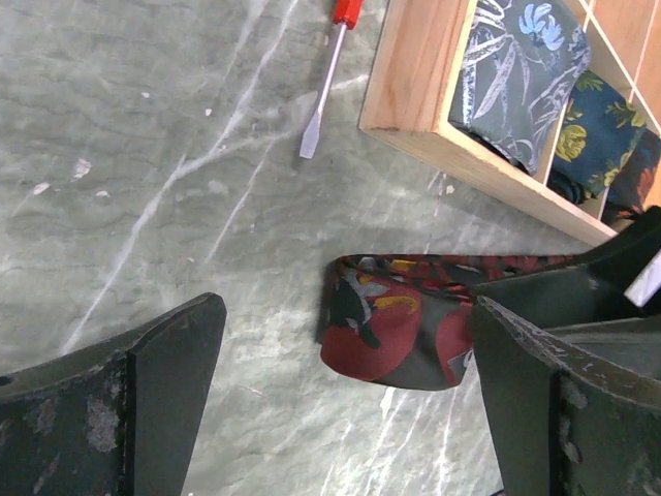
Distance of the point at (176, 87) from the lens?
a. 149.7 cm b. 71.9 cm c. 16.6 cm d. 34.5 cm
c.
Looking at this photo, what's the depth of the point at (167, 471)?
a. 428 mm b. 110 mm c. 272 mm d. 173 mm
b.
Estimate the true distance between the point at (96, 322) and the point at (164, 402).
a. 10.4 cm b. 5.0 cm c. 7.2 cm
c.
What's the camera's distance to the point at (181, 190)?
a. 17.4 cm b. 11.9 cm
a.
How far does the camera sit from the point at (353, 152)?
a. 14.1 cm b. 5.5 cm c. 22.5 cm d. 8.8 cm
c.
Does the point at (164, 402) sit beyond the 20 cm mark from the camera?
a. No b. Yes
a.
